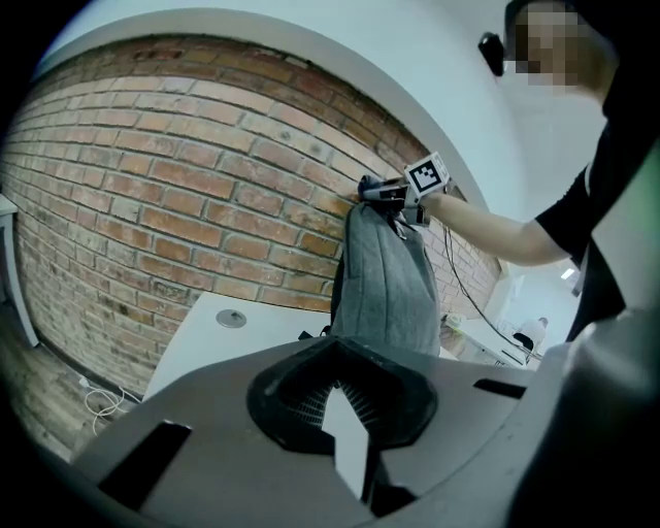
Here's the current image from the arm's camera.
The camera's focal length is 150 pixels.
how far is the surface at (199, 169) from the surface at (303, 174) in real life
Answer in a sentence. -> Measured in 3D, the distance from the surface at (303, 174) to the surface at (199, 169) is 251mm.
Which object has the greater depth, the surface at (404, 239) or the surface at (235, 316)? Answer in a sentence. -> From the camera's viewpoint, the farther of the surface at (404, 239) and the surface at (235, 316) is the surface at (404, 239).
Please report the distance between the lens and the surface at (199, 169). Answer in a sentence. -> The distance between the lens and the surface at (199, 169) is 259mm.
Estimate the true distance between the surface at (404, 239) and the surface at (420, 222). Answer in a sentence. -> As the crow flies, the surface at (404, 239) to the surface at (420, 222) is 65mm.
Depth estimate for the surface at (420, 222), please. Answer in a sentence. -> The camera sees the surface at (420, 222) at a depth of 343mm.
